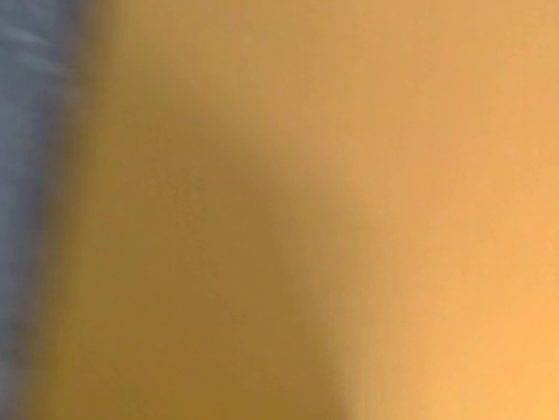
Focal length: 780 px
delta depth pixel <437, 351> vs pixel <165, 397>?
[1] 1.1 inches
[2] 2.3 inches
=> [1]
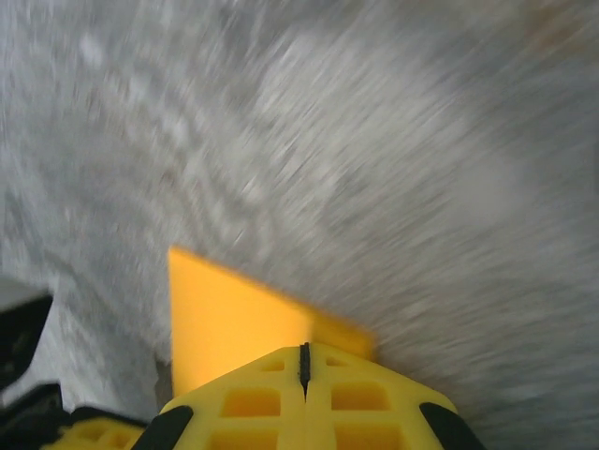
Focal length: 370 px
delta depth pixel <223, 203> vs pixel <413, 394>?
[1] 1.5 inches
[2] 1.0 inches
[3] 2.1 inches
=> [3]
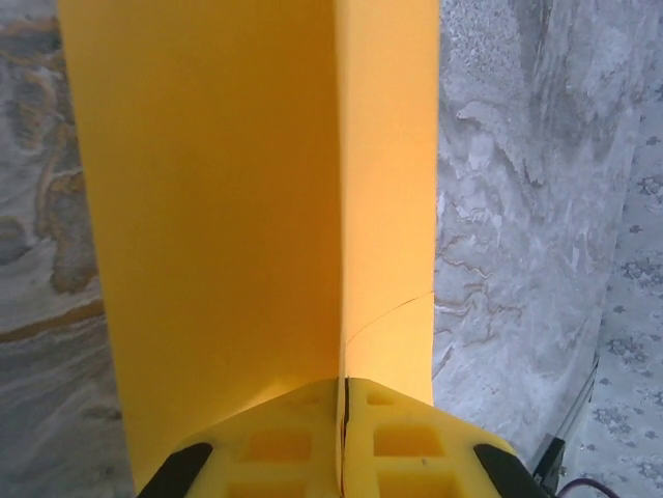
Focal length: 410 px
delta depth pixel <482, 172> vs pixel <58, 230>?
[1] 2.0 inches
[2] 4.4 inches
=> [2]
